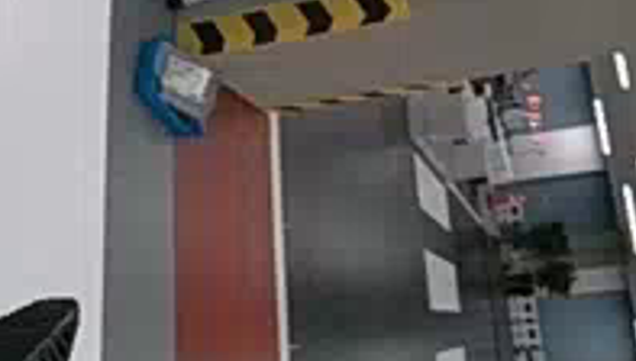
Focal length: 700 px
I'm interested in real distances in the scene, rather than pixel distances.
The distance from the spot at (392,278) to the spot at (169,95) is 339.4cm.
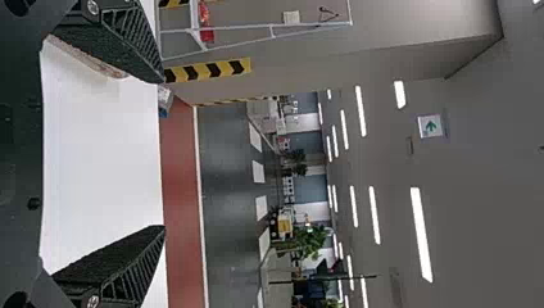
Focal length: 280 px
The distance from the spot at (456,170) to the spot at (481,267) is 94.2cm.
